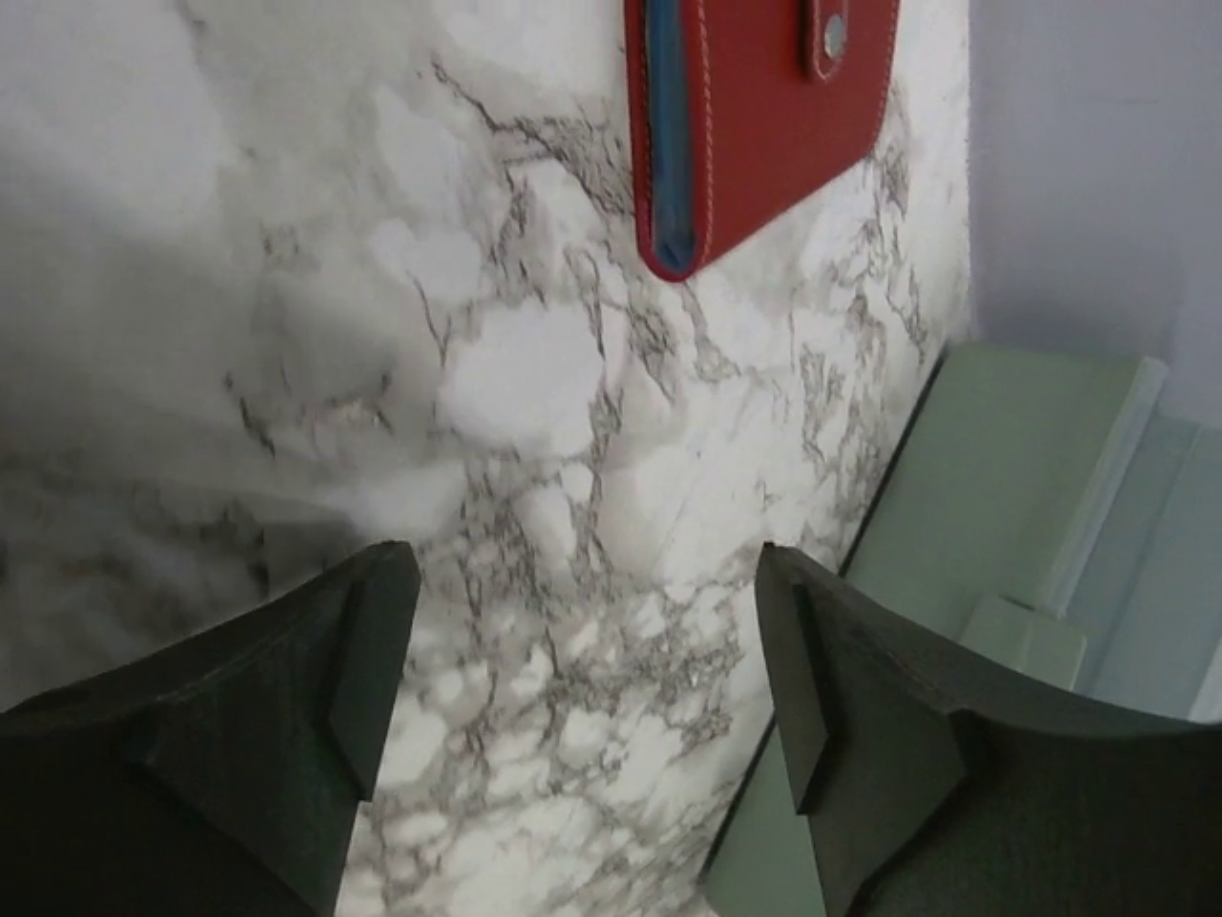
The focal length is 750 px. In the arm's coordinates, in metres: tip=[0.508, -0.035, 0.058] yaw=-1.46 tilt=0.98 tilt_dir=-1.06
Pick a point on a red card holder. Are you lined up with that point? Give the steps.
Red card holder: pixel (787, 75)
Spot straight below the gripper: (449, 500)
Error right in the image ≈ 0.106 m
Error up in the image ≈ 0.081 m
Image right, in the arm's axes = (cos(yaw), sin(yaw)) = (cos(-1.46), sin(-1.46)) = (0.111, -0.994)
Image up, in the arm's axes = (-sin(yaw), cos(yaw)) = (0.994, 0.111)
Move = error right × image right + error up × image up = 0.106 × (0.111, -0.994) + 0.081 × (0.994, 0.111) = (0.092, -0.096) m
Goal = tip + move = (0.508, -0.035) + (0.092, -0.096) = (0.600, -0.131) m
Distance to move = √(0.092² + (-0.096)²) = 0.133 m
Lined up (within 0.02 m)? 0.133 ≥ 0.02, so no
